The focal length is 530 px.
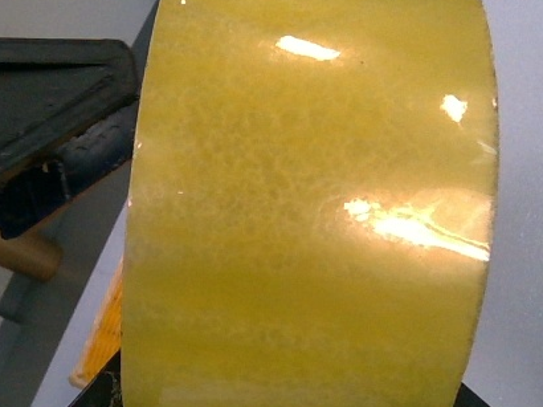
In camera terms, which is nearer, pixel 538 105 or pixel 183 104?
pixel 183 104

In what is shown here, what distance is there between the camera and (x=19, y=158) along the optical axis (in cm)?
9.9

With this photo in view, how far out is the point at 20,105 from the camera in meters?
0.101

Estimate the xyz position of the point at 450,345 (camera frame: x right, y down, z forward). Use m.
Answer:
(0.024, 0.019, 0.072)

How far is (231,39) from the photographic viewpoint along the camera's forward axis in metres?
0.076

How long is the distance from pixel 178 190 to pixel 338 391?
36 millimetres

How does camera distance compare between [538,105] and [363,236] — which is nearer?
[363,236]

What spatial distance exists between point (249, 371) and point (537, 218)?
1.194 ft

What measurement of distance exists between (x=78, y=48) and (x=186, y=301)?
0.063m

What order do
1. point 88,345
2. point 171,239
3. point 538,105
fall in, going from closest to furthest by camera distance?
point 171,239 < point 538,105 < point 88,345

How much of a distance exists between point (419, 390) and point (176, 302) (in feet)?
0.117

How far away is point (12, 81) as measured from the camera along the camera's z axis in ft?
0.332

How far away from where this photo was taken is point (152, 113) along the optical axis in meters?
0.070

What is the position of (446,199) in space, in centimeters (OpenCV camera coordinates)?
(2.3, 0.0, 7.2)

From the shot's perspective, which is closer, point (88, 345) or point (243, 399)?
point (243, 399)

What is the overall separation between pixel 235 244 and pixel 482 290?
0.034 meters

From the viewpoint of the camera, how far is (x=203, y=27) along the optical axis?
0.076 meters

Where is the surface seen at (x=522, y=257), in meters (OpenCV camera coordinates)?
(0.172, 0.038, 0.374)

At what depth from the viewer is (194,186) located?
0.227 feet

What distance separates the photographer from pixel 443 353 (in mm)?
72

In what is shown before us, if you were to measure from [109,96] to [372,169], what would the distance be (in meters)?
0.061

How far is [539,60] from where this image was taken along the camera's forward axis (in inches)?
17.95

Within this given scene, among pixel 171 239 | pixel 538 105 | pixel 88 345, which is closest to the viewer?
pixel 171 239
